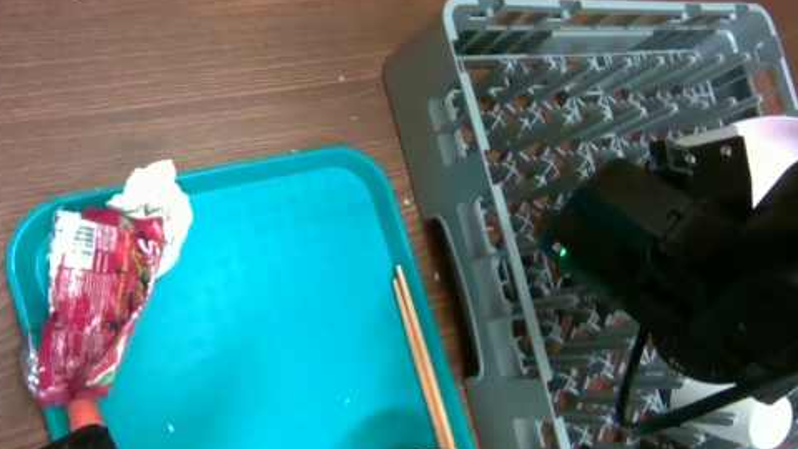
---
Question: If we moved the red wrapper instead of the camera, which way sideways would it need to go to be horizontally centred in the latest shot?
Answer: right

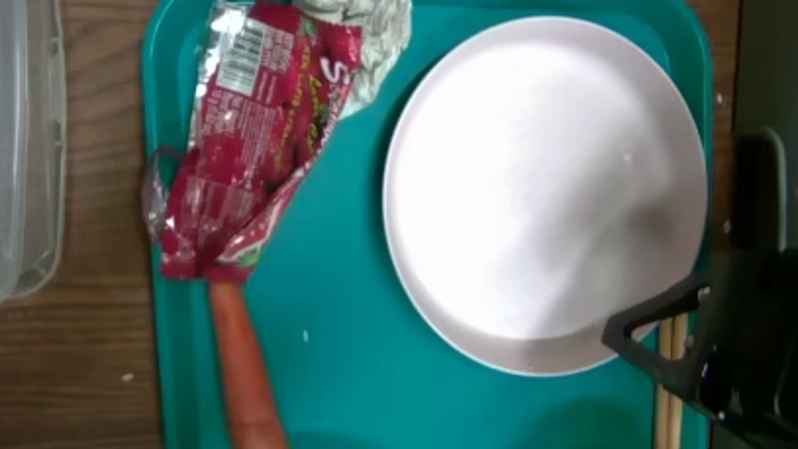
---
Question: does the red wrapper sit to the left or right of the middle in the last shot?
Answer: left

